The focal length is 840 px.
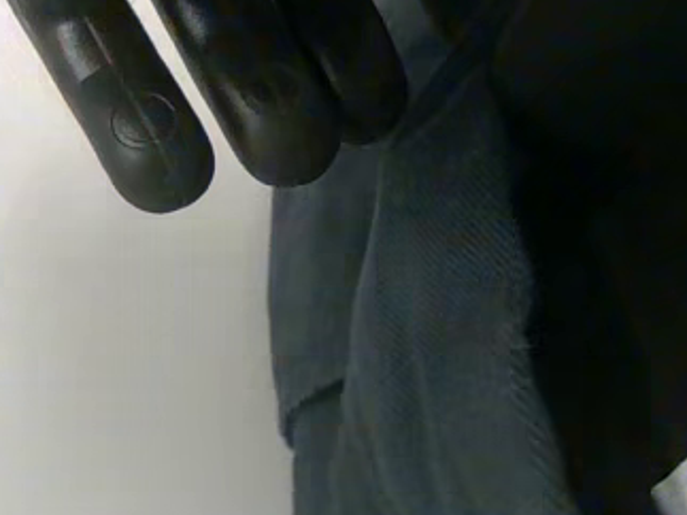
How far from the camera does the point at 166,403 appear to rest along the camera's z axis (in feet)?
0.828

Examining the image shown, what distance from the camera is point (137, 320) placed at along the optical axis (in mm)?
252

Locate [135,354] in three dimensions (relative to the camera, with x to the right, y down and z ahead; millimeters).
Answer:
(-61, 28, 251)

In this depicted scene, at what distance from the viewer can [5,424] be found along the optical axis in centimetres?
24.0

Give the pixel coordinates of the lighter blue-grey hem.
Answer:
[422, 379]

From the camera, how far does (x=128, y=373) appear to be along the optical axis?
25.0cm

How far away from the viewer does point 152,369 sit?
0.828 ft

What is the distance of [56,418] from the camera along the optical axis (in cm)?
24.4

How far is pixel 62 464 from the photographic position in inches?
9.57

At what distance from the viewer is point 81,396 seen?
0.808 feet

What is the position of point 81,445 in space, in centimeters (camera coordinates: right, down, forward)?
(-7.4, 5.3, 24.5)
